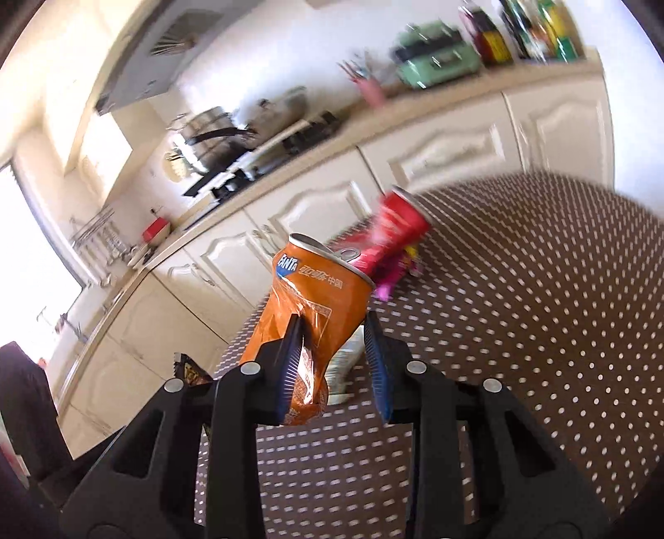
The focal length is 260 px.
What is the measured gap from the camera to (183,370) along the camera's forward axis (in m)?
0.160

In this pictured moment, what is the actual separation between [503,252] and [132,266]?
1963mm

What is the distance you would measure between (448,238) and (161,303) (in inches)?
55.23

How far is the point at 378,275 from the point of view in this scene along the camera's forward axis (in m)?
0.227

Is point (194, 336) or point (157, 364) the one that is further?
point (194, 336)

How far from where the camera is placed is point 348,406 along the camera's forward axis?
17.7 cm

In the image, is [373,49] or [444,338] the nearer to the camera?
[444,338]

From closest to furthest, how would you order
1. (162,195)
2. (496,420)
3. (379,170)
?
(496,420), (379,170), (162,195)

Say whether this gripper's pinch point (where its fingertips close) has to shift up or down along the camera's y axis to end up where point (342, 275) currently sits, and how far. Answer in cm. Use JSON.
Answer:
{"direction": "up", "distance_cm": 2.7}

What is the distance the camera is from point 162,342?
107.0 centimetres

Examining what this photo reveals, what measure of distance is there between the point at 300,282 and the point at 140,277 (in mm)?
1383

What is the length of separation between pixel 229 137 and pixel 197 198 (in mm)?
712

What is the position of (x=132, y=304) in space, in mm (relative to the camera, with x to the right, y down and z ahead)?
(-1010, 248, 978)

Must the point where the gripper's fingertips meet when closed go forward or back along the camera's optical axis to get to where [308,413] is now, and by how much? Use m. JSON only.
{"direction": "back", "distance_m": 0.026}

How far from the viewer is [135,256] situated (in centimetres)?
136.8

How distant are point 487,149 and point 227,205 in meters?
0.788

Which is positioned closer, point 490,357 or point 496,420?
point 496,420

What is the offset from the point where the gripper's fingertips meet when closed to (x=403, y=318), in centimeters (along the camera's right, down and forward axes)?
(6.1, 1.9, 8.7)

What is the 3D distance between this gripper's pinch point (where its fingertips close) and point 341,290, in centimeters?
2.4

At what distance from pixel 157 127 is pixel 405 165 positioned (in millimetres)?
1442

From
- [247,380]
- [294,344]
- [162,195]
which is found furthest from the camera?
[162,195]

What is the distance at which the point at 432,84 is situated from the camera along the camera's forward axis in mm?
570

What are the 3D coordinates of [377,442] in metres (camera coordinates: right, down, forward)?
(0.031, 0.130, 0.142)

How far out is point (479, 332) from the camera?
0.166 meters

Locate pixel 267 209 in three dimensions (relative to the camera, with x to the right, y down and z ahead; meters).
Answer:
(-0.203, -0.143, 0.768)

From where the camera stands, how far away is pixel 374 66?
2.848ft

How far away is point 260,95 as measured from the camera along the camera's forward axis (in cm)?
102.6
